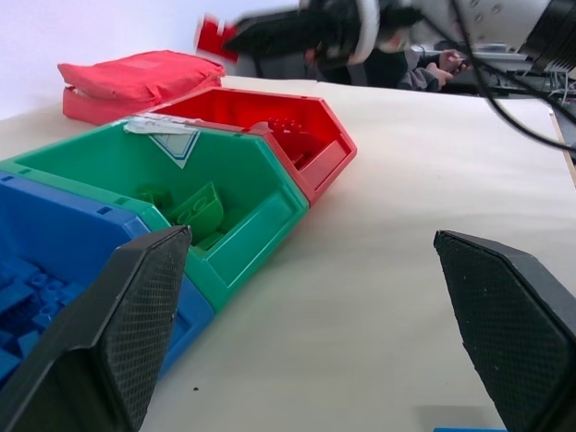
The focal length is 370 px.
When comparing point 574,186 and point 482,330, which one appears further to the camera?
point 574,186

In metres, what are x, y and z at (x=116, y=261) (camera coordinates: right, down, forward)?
(-0.035, 0.009, 0.073)

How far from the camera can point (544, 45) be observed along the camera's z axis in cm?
26.8

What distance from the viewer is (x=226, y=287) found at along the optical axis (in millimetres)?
202

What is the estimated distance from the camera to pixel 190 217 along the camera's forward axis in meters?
0.259

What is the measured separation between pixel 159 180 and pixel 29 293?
13.3 centimetres

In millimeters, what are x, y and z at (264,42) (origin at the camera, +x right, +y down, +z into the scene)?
(-17, -129, 269)

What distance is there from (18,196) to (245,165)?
5.71 inches

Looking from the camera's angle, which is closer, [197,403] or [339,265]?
[197,403]

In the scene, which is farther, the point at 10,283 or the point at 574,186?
the point at 574,186

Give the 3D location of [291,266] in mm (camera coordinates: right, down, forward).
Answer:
(3, 37, 267)

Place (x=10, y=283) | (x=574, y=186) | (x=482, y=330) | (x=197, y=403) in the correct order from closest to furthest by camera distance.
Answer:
(x=482, y=330), (x=197, y=403), (x=10, y=283), (x=574, y=186)

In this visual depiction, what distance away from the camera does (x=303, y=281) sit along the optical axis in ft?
0.833

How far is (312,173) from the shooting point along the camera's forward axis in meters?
0.303

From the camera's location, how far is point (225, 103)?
0.418 meters

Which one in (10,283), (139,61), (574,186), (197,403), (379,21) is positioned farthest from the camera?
(139,61)

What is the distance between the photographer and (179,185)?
31.2 centimetres

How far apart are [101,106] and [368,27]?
1.302 ft

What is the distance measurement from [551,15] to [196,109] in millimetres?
320

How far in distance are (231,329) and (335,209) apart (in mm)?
155

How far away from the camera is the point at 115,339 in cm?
5.9

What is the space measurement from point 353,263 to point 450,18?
0.644ft

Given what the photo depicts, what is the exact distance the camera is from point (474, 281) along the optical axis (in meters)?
0.082
